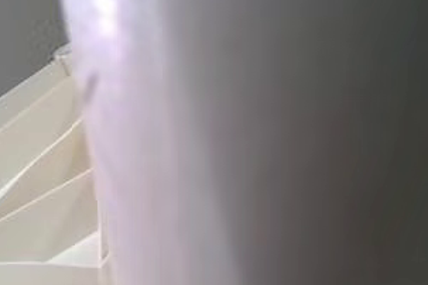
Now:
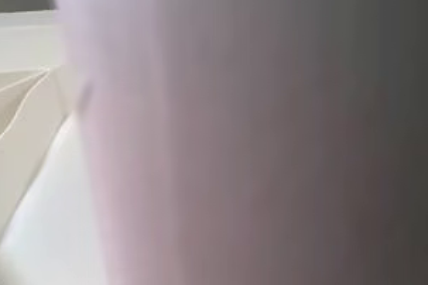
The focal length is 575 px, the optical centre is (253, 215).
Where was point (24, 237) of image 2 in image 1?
out of view
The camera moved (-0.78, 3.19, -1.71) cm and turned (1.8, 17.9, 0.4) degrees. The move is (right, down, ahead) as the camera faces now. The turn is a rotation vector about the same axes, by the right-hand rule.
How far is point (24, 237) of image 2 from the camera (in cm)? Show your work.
Same point in image 1: out of view, so can't triangulate
Depth by eye ≈ 27.1 cm
